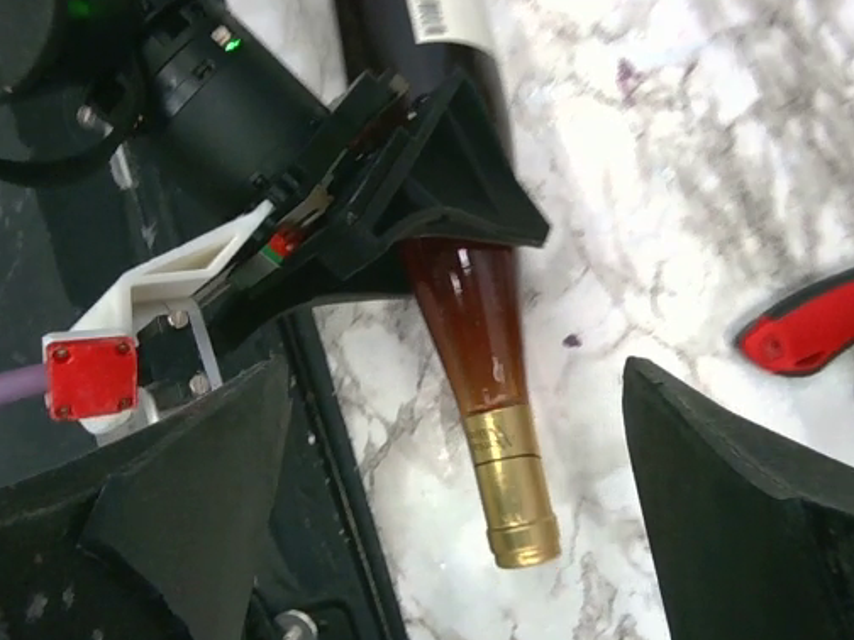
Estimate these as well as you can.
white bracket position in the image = x=187, y=275
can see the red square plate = yep
